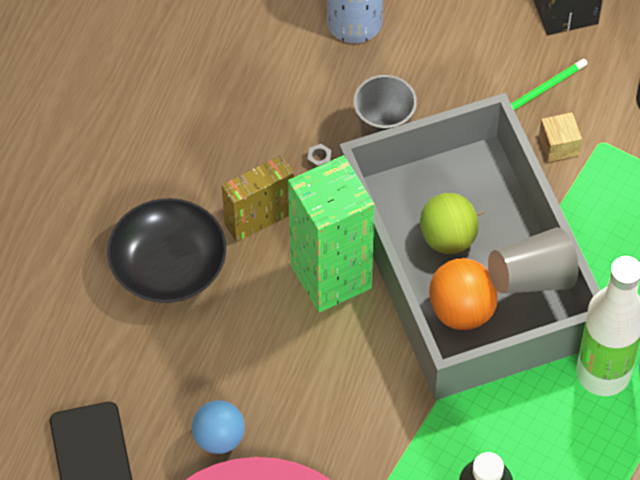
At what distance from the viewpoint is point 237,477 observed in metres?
2.51

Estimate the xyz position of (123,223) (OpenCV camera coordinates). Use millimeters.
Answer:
(-221, -19, 2649)

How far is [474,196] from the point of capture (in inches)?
105.95

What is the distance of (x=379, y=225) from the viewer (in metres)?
2.59

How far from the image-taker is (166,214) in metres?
2.67

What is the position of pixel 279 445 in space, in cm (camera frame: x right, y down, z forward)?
(-4.4, 22.1, 254.3)

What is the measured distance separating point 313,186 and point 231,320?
0.711ft

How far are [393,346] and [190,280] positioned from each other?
240 millimetres

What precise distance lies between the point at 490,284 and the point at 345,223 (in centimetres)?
19.0

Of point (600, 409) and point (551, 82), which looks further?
point (551, 82)

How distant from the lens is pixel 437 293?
256.1 cm

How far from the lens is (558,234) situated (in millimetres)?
2552

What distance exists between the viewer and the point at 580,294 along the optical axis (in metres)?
2.59

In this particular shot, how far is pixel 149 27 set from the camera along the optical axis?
9.228 ft

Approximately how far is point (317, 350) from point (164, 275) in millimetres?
195

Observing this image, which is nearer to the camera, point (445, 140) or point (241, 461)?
point (241, 461)
